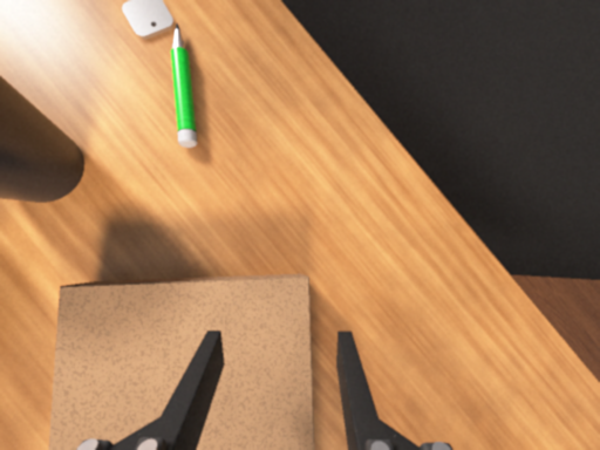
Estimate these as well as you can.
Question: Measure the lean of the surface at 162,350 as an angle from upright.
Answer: 90 deg

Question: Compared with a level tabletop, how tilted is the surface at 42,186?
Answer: 83 deg

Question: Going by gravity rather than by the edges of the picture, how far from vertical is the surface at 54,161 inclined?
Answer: 7 deg

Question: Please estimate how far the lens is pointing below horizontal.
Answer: 79 deg

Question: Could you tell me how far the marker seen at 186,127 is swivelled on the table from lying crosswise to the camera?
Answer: 83 deg

